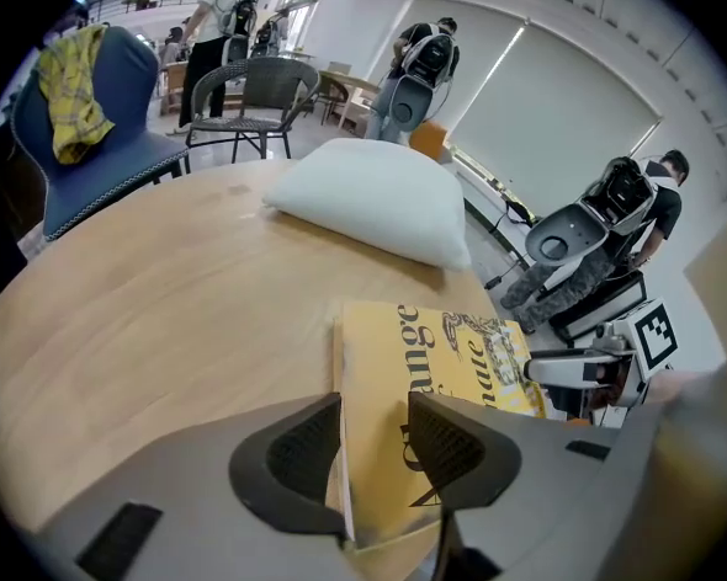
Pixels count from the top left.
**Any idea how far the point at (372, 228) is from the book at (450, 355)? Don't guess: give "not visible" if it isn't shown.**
14.2 centimeters.

